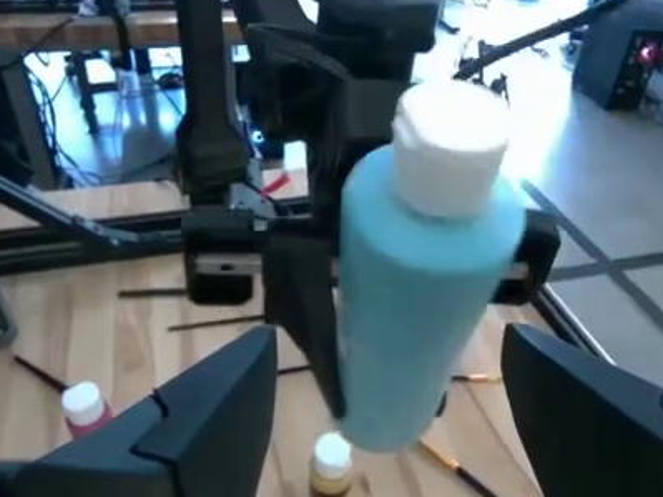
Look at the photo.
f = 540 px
the teal bottle at column 432, row 211 sideways correction: 1 cm to the right
gripper advance to level with the teal bottle at column 432, row 211: 3 cm
finger alignment to the red bottle at column 85, row 408: 21 cm to the left, then 20 cm down
forward distance from the jaw tips along the gripper's axis to the red bottle at column 85, row 408: 25 cm
